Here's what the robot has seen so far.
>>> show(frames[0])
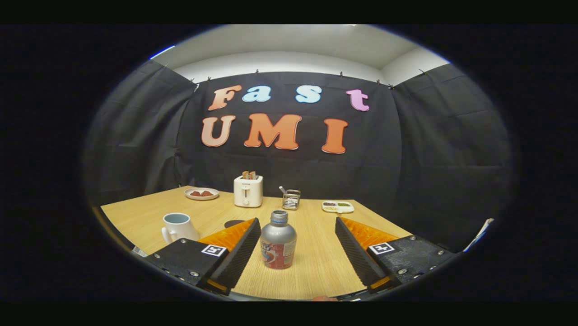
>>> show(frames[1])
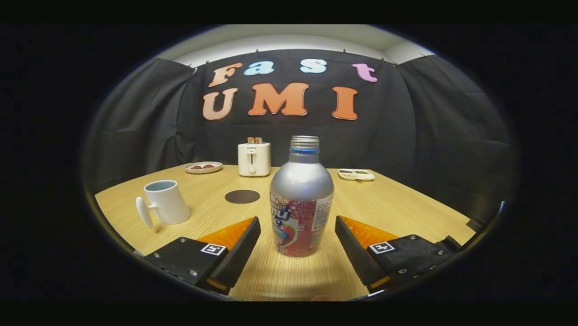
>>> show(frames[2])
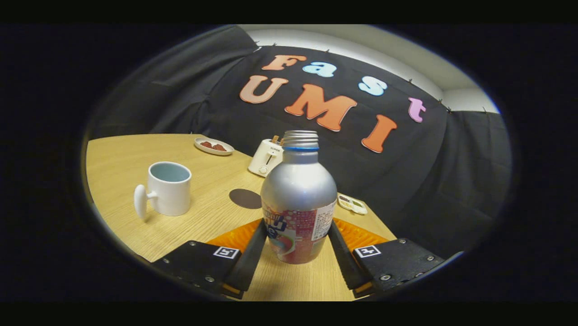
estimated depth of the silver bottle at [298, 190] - 101mm.
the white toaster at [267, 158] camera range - 605mm.
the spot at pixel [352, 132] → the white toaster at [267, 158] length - 534mm.
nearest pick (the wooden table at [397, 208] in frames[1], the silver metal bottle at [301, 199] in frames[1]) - The silver metal bottle.
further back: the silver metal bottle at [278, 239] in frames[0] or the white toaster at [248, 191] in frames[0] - The white toaster.
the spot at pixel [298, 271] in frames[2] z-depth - 194mm.
